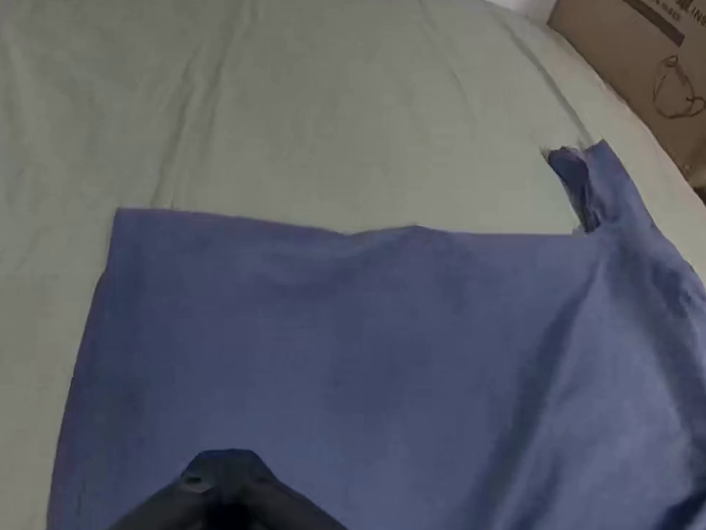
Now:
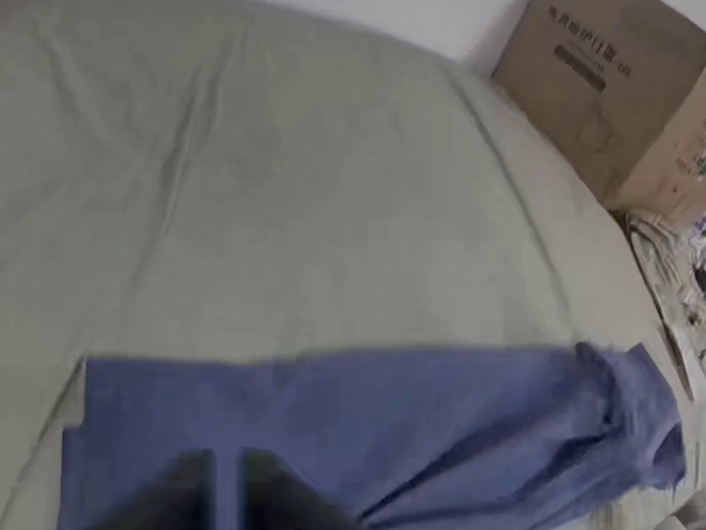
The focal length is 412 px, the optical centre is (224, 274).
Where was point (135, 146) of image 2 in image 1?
[100, 197]
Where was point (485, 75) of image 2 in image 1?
[541, 22]
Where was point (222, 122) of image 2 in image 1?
[228, 135]
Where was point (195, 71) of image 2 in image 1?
[190, 59]
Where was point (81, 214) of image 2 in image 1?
[21, 332]
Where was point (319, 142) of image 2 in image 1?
[370, 149]
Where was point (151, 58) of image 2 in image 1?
[131, 48]
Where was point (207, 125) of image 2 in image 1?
[207, 143]
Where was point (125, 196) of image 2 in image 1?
[82, 293]
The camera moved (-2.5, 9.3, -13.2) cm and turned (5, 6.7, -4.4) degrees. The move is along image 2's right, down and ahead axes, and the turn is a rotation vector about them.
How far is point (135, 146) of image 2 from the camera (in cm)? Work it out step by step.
Same point in image 1: (100, 197)
Lens distortion: small
Without the rotation = (100, 197) rotated by (-5, -6.7, 4.4) degrees = (53, 220)
Shift in x = 53 − 135 = -82 px
Pixels from centre = 53 − 224 = -171 px
Depth = (focal length × move right − pixels from centre × move ahead) ÷ shift = (412 × (-2.5) − (-171) × (-13.2)) ÷ (-82) = (-1030 − 2257.2) ÷ (-82) = -3287.2 ÷ (-82) = 40.1 cm
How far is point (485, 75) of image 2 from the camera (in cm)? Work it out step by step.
Same point in image 1: (541, 22)
Lens distortion: too large to triangulate
Estimated depth ≈ 101.7 cm
